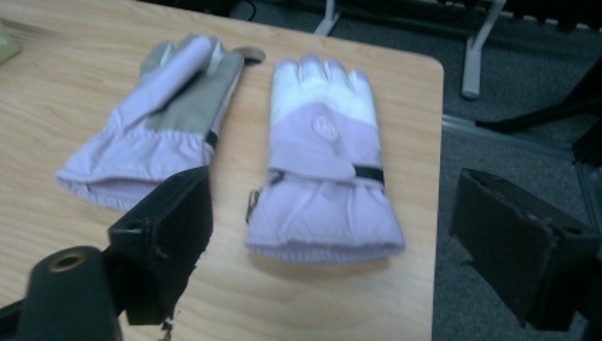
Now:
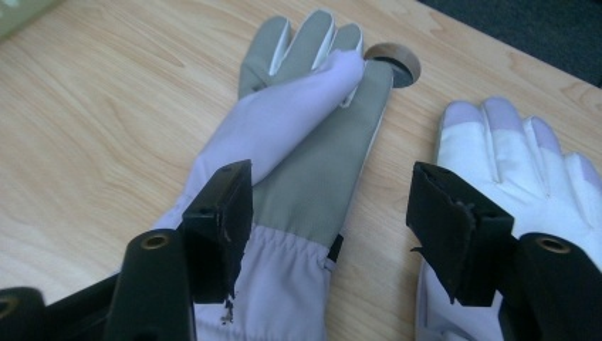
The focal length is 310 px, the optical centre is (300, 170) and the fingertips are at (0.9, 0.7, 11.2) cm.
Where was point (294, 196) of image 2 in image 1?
[178, 115]
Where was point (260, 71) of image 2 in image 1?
[153, 67]
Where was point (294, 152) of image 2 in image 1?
[178, 97]
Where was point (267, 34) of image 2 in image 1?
[157, 49]
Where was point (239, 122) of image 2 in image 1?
[139, 86]
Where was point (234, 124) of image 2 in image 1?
[137, 88]
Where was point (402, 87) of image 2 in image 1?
[254, 66]
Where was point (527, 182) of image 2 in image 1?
[317, 79]
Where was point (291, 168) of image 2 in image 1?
[176, 104]
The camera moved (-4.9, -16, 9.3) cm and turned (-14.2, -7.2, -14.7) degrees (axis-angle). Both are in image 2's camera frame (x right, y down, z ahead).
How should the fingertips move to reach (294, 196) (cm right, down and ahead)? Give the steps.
Same point in image 1: (178, 115)
Lens distortion: small
With the camera's turn undone = (178, 115) rotated by (14.2, 7.2, 14.7) degrees = (241, 8)
Shift in y = 8 - 196 = -188 px
Pixels from centre = 8 - 170 = -162 px
Depth = (focal length × move down - pixels from centre × move ahead) / shift = (310 × (-16) - (-162) × 9.3) / (-188) = (-4960 - (-1506.6)) / (-188) = -3453.4 / (-188) = 18.4 cm
Right of the camera = (x - centre x) × depth / focal length = (294 - 300) × 18.4 / 310 = -0.4 cm
Down from the camera = (y - centre y) × depth / focal length = (196 - 170) × 18.4 / 310 = 1.5 cm
Offset = (right, down, depth) - fingertips = (-0.4, 1.5, 18.4) - (0.9, 0.7, 11.2) = (-1.3, 0.8, 7.2) cm
Would the fingertips close on that exact spot? no
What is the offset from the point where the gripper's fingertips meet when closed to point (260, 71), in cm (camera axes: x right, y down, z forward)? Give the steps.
Same point in image 1: (153, 67)
Lens distortion: small
With the camera's turn undone = (153, 67) rotated by (14.2, 7.2, 14.7) degrees = (225, -54)
Shift in y = -54 - 71 = -125 px
Pixels from centre = -54 - 170 = -224 px
Depth = (focal length × move down - pixels from centre × move ahead) / shift = (310 × (-16) - (-224) × 9.3) / (-125) = (-4960 - (-2083.2)) / (-125) = -2876.8 / (-125) = 23.0 cm
Right of the camera = (x - centre x) × depth / focal length = (260 - 300) × 23.0 / 310 = -3.0 cm
Down from the camera = (y - centre y) × depth / focal length = (71 - 170) × 23.0 / 310 = -7.3 cm
Offset = (right, down, depth) - fingertips = (-3.0, -7.3, 23.0) - (0.9, 0.7, 11.2) = (-3.9, -8.0, 11.8) cm
Would the fingertips close on that exact spot? no
